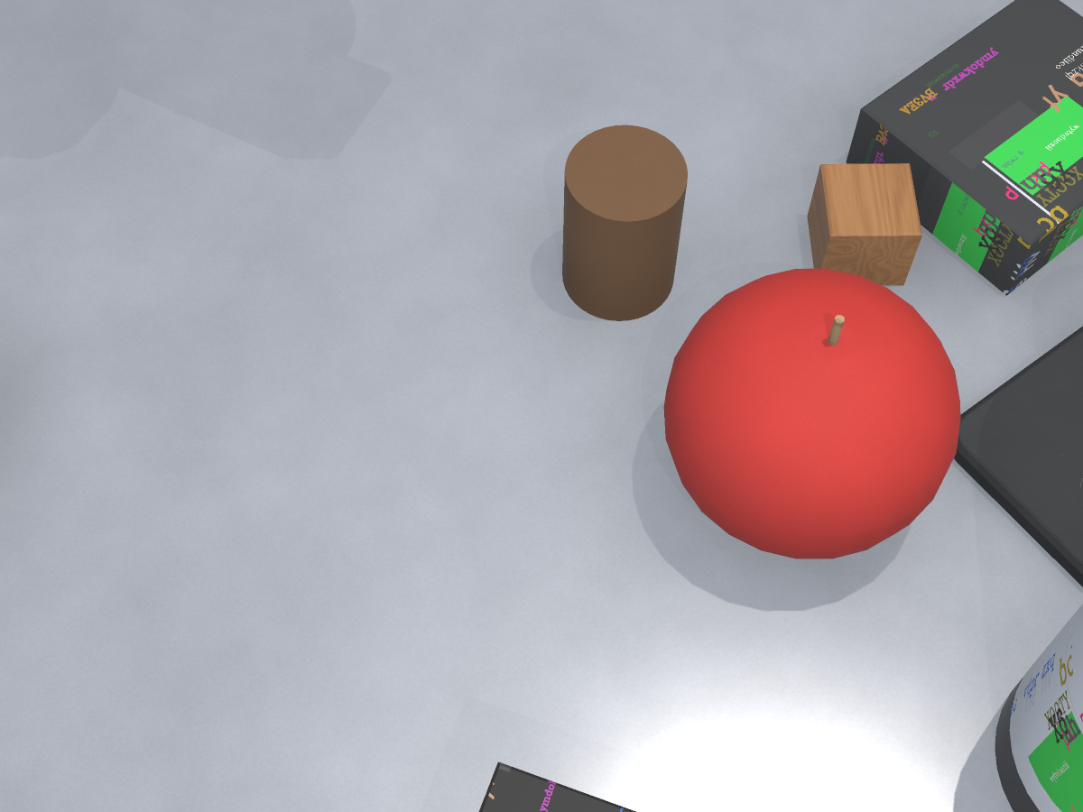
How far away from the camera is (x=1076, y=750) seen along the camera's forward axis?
347 mm

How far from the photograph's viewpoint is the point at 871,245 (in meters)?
0.46

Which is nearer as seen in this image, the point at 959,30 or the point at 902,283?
the point at 902,283

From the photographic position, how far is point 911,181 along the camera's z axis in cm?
46.4

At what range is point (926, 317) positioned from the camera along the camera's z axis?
0.47m

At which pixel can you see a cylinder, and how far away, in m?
(622,221), 0.427 m

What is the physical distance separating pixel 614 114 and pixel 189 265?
154mm

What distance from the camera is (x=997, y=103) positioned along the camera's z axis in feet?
1.57

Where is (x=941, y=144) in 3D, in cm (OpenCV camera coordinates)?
(12.7, -8.3, 47.1)

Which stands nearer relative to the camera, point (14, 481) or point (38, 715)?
point (38, 715)

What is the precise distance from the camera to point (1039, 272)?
0.48 m

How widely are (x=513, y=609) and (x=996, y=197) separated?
0.20 metres

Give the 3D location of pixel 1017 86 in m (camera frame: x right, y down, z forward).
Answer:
(0.156, -0.105, 0.484)

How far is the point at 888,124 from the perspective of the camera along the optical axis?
475 mm

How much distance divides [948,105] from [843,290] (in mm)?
123

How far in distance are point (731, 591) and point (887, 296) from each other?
96 mm

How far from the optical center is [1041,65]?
488 mm
